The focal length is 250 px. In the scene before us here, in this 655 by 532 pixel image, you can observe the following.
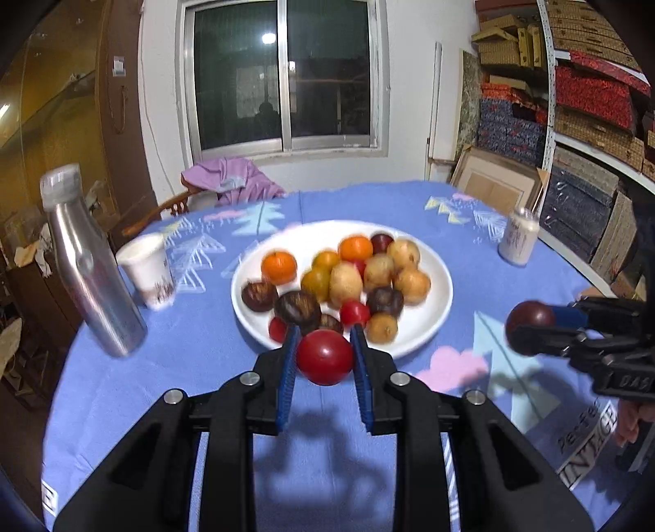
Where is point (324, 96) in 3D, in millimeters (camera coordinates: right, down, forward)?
(6, -1018, 1230)

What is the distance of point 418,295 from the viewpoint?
0.260 metres

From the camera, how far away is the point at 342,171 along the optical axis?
4.568 feet

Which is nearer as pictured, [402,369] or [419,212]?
[402,369]

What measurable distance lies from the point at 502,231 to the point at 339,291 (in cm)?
43.3

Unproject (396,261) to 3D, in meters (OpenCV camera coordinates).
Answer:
(0.090, -0.010, 0.305)

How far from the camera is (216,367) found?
0.222 m

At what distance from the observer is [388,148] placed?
1365 mm

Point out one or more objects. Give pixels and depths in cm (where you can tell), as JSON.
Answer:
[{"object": "white paper cup", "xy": [147, 268], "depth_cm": 25.4}, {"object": "glossy round red fruit", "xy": [325, 357], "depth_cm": 10.2}, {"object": "pale jar", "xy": [519, 237], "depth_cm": 32.5}, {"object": "blue patterned tablecloth", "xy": [409, 204], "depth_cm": 55.2}, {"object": "white round plate", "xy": [443, 286], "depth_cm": 26.6}, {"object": "tall brushed-metal bottle", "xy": [92, 269]}]

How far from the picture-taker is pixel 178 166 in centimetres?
114.1

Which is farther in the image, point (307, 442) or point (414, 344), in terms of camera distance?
point (414, 344)

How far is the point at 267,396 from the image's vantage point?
74 millimetres

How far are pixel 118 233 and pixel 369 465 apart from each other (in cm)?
110.2

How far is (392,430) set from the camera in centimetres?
6.6

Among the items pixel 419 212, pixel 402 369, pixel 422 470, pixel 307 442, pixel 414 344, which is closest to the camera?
pixel 422 470

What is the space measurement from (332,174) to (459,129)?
36.71 inches

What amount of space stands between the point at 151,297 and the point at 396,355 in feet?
0.980

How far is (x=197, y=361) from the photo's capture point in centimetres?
22.6
